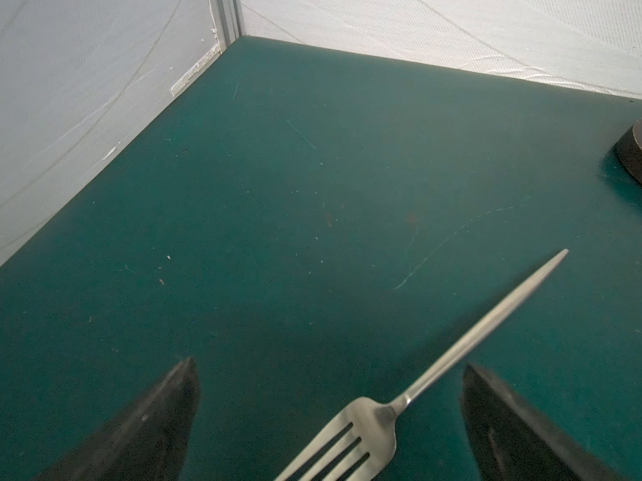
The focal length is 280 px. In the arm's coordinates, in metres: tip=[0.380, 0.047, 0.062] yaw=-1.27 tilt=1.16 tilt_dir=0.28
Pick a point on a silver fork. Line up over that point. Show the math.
Silver fork: pixel (475, 332)
Spot straight below the gripper: (327, 410)
Offset right in the image ≈ 0.087 m
Offset up in the image ≈ 0.036 m
Image right, in the arm's axes = (cos(yaw), sin(yaw)) = (cos(-1.27), sin(-1.27)) = (0.296, -0.955)
Image up, in the arm's axes = (-sin(yaw), cos(yaw)) = (0.955, 0.296)
Move = offset right * image right + offset up * image up = 0.087 * (0.296, -0.955) + 0.036 * (0.955, 0.296) = (0.060, -0.072) m
Target = tip + move = (0.380, 0.047) + (0.060, -0.072) = (0.440, -0.025) m
Distance to move = sqrt(0.060^2 + (-0.072)^2) = 0.094 m
Lined up before moving (within 0.02 m)? 0.094 >= 0.02, so no
